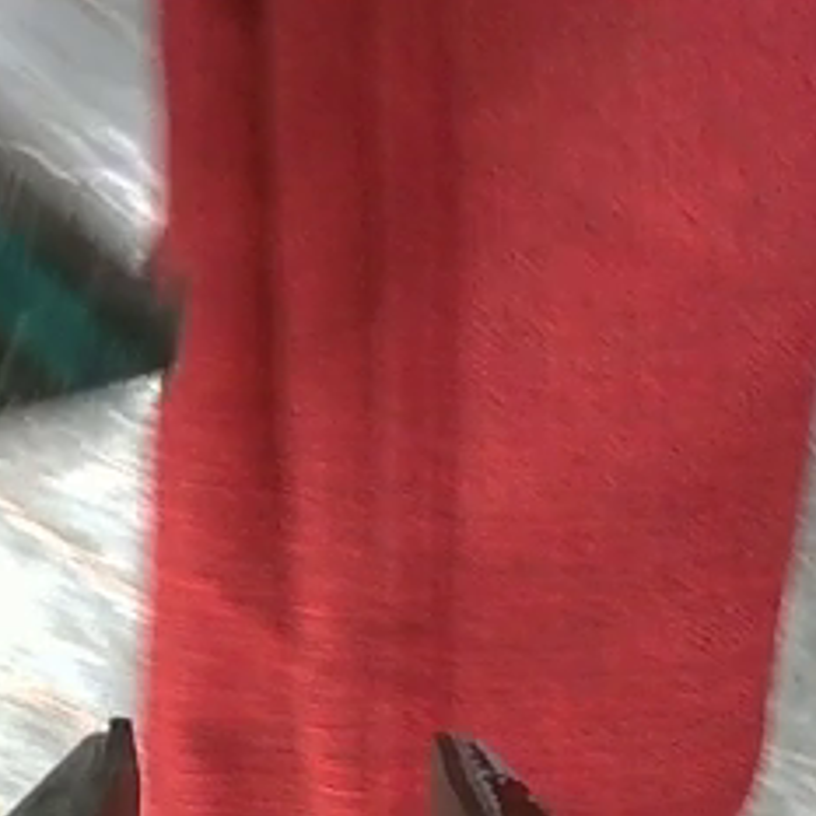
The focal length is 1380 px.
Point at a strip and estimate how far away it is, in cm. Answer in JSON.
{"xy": [516, 362], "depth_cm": 17.9}
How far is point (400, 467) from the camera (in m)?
0.18
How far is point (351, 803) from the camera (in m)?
0.20
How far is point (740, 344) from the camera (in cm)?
17.5
